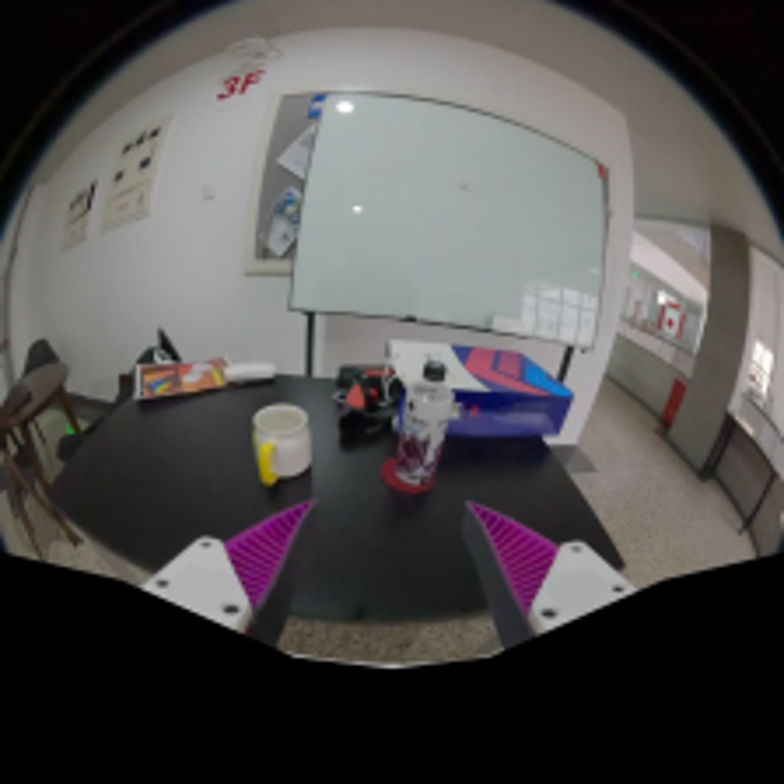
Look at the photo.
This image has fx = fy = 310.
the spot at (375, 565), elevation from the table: 0.000 m
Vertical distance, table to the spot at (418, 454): 0.066 m
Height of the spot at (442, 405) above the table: 0.147 m
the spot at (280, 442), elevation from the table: 0.072 m
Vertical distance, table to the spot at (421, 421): 0.122 m
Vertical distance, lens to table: 0.332 m
